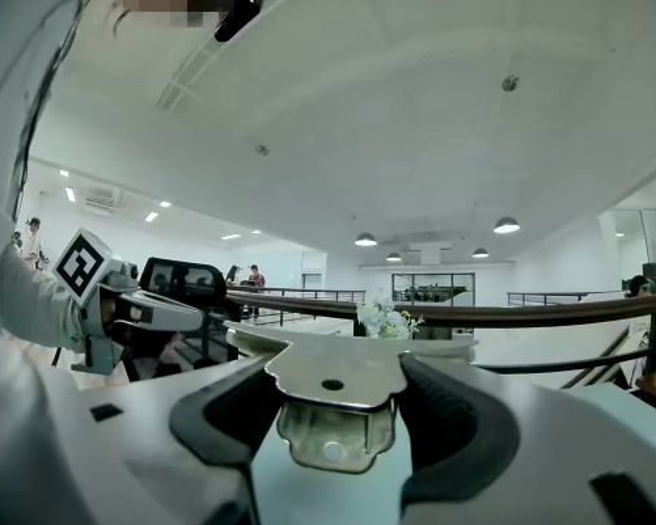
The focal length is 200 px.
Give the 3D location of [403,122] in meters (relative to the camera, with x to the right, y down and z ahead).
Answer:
(1.054, -1.991, 2.308)

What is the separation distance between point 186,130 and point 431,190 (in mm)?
4262

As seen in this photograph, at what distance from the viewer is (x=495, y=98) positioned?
1581 millimetres

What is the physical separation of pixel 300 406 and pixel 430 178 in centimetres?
412.9

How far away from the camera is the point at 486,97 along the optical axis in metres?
1.622

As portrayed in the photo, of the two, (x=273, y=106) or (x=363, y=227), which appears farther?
(x=363, y=227)

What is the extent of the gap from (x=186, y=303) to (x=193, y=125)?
241.7cm

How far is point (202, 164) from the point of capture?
2.335m

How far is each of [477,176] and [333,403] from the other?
436.2cm

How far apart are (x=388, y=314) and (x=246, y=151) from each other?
2.876 m

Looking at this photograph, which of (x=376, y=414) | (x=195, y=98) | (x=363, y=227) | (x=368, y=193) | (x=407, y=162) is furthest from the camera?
(x=363, y=227)

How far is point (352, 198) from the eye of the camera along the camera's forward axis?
3.851 meters

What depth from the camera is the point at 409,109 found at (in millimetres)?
2109

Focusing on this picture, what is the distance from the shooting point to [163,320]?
189mm

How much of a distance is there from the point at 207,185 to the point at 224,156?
531 millimetres

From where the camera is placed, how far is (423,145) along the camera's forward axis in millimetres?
2651

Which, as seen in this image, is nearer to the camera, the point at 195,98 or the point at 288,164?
the point at 195,98

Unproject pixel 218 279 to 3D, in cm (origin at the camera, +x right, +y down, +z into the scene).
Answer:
(-46.4, 7.4, 78.3)

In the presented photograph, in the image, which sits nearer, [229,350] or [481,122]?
[229,350]

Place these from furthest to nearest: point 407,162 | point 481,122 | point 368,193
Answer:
point 368,193 > point 407,162 > point 481,122

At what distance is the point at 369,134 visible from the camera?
252.3 cm

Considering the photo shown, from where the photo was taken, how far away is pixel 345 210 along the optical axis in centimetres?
417.2

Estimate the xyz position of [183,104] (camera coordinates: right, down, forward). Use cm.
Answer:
(-168.3, -177.6, 160.9)
